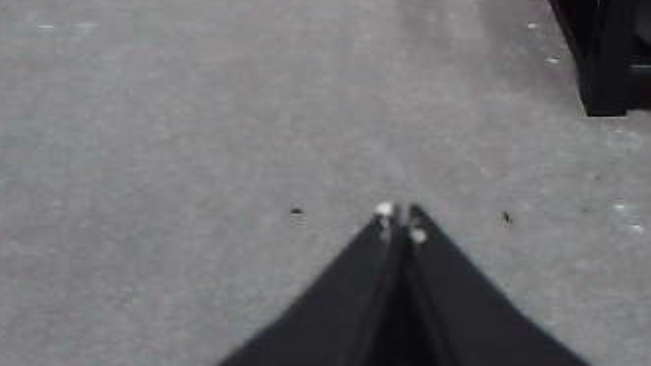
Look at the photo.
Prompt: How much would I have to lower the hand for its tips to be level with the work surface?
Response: 11.6cm

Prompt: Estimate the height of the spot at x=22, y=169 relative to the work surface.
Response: 0.0cm

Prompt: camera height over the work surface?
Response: 21.0cm

